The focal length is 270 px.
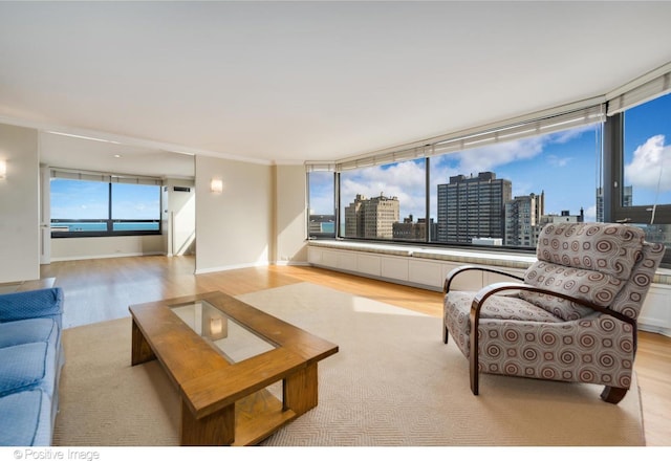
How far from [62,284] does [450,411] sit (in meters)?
5.41

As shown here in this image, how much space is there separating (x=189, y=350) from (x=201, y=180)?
4276mm

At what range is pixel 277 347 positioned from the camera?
1391mm

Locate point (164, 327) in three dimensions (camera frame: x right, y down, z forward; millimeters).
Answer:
(-979, 554, 1565)

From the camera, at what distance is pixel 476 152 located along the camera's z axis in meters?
3.98

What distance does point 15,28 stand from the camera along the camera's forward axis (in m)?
1.80

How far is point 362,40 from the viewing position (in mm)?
1932

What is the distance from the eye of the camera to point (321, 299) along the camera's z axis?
3453 mm

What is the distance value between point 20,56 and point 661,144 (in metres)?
5.39

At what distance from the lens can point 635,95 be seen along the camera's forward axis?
2.50m

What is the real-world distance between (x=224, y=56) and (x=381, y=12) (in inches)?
47.8

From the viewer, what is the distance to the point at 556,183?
331 centimetres

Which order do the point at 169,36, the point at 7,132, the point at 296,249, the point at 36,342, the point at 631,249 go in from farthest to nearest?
the point at 296,249 > the point at 7,132 > the point at 169,36 > the point at 631,249 > the point at 36,342

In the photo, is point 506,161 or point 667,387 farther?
point 506,161

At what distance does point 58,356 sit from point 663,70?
15.5 feet

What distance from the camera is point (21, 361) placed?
3.50 feet

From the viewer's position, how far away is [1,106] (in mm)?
3006

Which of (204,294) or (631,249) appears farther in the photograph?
(204,294)

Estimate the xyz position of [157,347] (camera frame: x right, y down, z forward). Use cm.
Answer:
(-87, 58, 135)

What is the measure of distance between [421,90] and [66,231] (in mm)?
8426

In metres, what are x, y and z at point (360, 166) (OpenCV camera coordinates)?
(0.48, -1.26, 5.37)

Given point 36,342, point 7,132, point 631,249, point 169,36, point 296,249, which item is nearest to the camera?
point 36,342

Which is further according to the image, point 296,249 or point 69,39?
point 296,249
